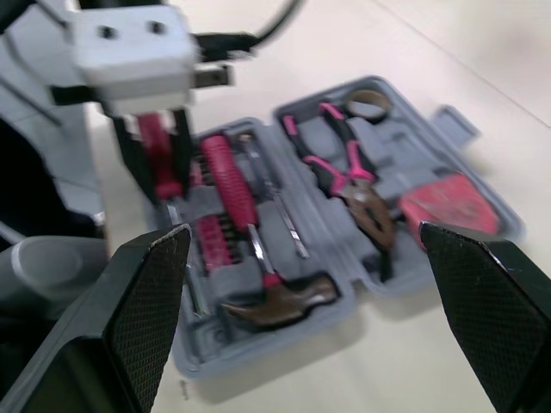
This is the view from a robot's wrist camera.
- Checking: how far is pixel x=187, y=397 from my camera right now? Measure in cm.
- 20.8 cm
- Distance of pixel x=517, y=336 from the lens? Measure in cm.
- 6.2 cm
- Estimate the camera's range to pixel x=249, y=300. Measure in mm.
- 232 mm
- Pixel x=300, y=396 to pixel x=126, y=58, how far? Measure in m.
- 0.203 m
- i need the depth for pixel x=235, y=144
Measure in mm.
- 313 mm
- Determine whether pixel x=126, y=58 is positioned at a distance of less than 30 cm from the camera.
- yes
